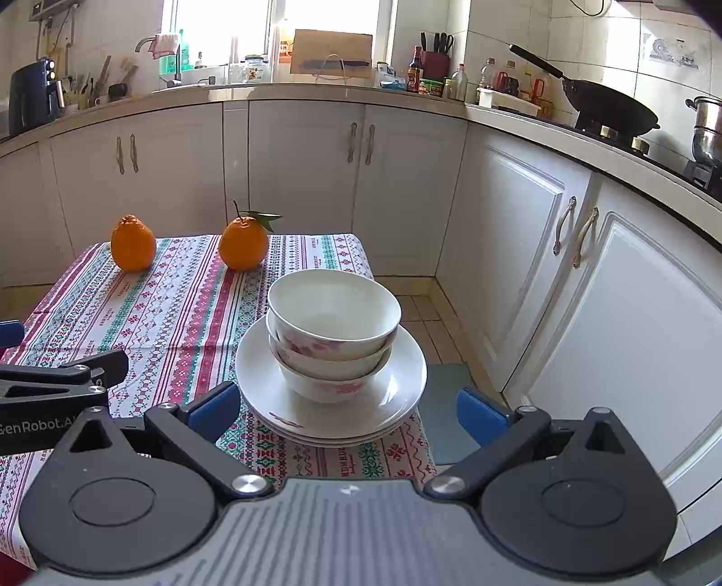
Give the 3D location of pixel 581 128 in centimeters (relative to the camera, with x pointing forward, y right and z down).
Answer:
(65.8, 63.6, -49.6)

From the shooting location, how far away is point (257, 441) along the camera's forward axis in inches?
11.14

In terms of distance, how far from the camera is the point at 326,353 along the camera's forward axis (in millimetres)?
241

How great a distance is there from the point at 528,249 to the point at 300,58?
1200 millimetres

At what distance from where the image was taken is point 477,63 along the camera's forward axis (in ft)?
3.394

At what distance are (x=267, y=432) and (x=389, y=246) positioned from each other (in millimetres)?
1097

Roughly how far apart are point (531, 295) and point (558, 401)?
0.907 ft

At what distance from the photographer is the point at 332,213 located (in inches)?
46.63

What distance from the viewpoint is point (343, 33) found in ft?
3.705

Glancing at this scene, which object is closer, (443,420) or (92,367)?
(92,367)

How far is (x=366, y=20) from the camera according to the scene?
115.8cm

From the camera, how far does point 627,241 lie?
46.1cm

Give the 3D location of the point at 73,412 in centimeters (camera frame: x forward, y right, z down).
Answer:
(8.2, -9.4, 3.5)

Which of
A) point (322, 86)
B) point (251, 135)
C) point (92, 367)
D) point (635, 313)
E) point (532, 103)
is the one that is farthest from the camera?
point (532, 103)

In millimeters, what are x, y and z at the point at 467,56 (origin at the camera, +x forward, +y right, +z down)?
(1026, 485, -1039)

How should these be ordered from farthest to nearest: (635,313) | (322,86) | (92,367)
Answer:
(322,86), (635,313), (92,367)

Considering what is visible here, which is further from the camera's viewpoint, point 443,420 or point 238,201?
point 238,201

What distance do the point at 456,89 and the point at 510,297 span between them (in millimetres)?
900

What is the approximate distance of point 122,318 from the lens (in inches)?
15.34

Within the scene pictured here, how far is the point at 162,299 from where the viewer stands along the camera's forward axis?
1.416 ft

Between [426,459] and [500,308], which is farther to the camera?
[500,308]

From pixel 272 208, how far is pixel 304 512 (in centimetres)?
119.3

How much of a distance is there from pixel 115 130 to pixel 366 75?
1037mm
